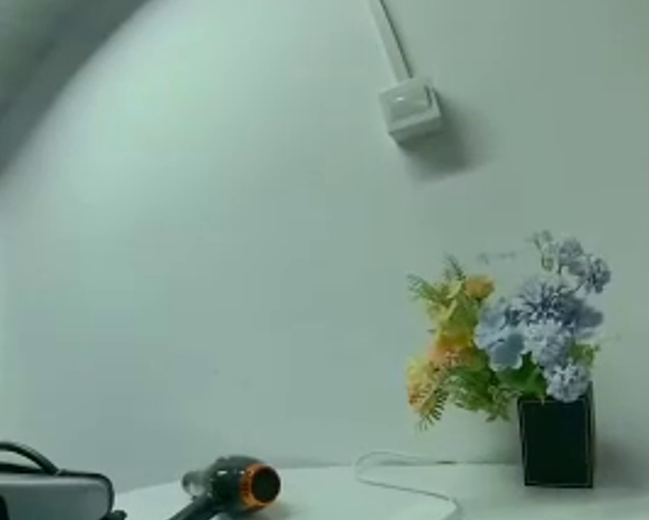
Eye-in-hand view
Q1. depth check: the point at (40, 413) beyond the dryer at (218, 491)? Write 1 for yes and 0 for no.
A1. 1

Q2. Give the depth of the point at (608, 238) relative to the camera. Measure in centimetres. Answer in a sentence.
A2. The estimated depth of the point at (608, 238) from the camera is 50.7 centimeters.

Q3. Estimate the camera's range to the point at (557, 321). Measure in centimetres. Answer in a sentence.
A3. From the lens, the point at (557, 321) is about 32.6 centimeters away.

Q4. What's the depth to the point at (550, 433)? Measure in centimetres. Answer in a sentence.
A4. Relative to the camera, the point at (550, 433) sits at a depth of 39.5 centimeters.

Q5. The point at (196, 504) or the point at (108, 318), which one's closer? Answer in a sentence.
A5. Of the point at (108, 318) and the point at (196, 504), the camera is closer to the point at (196, 504).

